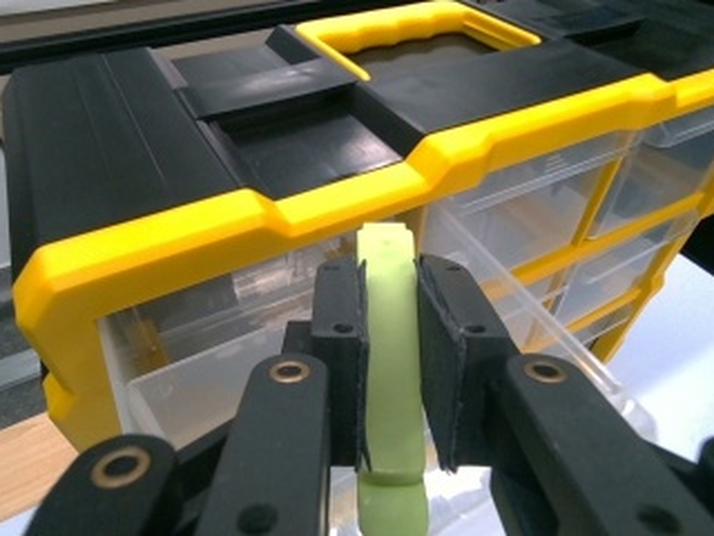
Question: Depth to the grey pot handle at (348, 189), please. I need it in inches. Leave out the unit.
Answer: no grey pot handle in this image

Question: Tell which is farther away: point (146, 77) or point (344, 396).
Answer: point (146, 77)

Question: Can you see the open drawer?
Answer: yes

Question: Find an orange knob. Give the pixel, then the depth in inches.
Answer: orange knob not found

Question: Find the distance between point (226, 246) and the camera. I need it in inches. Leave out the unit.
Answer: 5.4

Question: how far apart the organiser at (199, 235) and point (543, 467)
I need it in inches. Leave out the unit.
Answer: 4.1

